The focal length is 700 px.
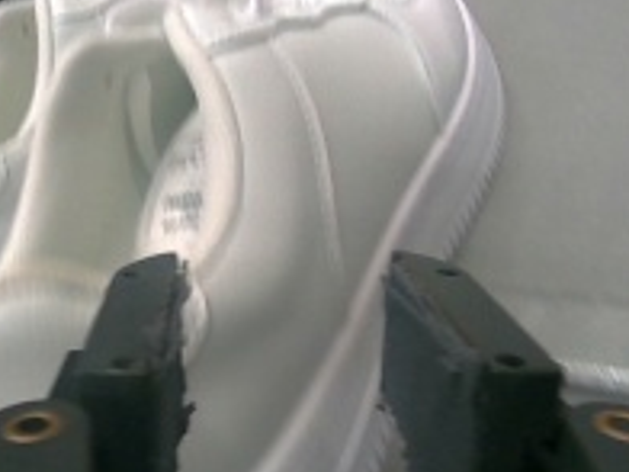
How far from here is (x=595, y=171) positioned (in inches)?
8.95

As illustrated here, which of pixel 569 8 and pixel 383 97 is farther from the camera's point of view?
pixel 569 8

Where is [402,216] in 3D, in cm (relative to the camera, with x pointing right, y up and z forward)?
(2.3, 0.5, 19.5)

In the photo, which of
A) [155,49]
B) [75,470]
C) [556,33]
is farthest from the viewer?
[556,33]

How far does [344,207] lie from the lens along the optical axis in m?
0.178

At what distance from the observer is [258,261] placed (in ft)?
0.491

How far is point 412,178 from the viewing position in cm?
20.5

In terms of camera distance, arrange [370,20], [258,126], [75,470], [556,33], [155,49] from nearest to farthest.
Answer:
[75,470] → [258,126] → [155,49] → [370,20] → [556,33]

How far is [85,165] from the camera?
20.0 centimetres

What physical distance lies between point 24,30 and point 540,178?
8.77 inches

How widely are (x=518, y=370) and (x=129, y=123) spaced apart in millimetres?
161

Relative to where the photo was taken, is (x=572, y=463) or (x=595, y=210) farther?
(x=595, y=210)

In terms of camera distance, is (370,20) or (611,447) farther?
(370,20)

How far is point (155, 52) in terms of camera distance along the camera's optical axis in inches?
8.04

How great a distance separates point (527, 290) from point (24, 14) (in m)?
0.241

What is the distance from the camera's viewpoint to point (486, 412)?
0.253 ft

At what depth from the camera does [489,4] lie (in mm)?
305

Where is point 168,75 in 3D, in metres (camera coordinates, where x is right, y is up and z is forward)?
(-0.044, 0.048, 0.209)

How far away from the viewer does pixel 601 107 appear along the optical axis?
244mm

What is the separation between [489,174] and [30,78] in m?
0.195

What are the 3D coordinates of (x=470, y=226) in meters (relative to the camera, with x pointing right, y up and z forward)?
(0.049, 0.003, 0.235)
